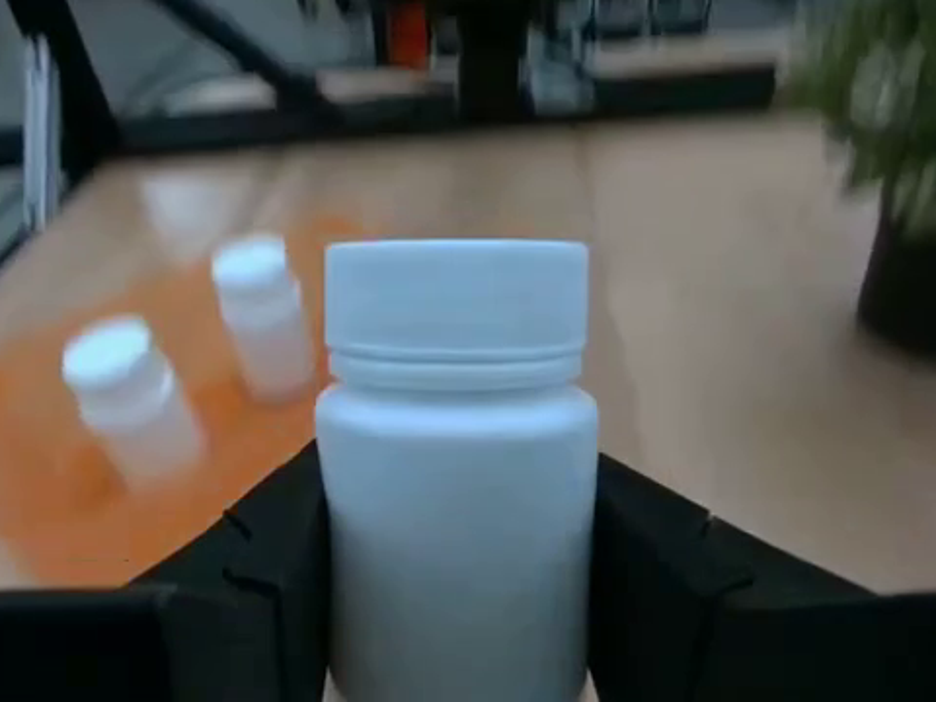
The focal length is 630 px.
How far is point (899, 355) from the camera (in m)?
0.283
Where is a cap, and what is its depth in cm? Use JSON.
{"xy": [441, 303], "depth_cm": 7.3}
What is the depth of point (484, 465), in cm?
7.2
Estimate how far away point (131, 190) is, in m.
0.525
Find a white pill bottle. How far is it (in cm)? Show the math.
Location: (459, 418)
Edge pixels: (322, 470), (595, 470)
Apparent size = 595 - 322 = 273 px
Real size ~ 3.4 cm
Distance from the camera = focal length * real size / apparent size = 630 * 3.4 / 273 = 7.8 cm
